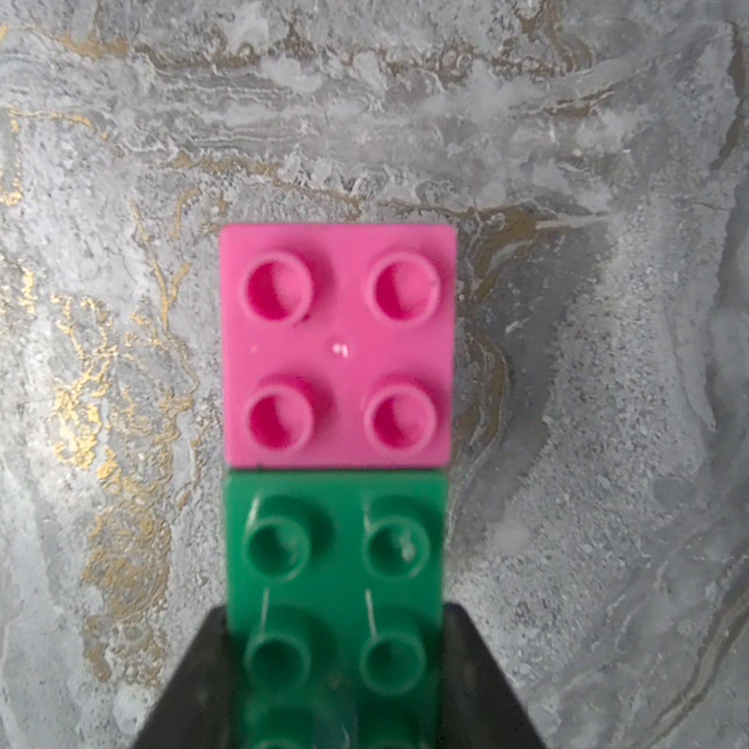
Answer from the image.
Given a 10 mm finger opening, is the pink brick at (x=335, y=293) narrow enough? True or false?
False
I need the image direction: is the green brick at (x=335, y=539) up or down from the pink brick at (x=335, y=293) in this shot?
Down
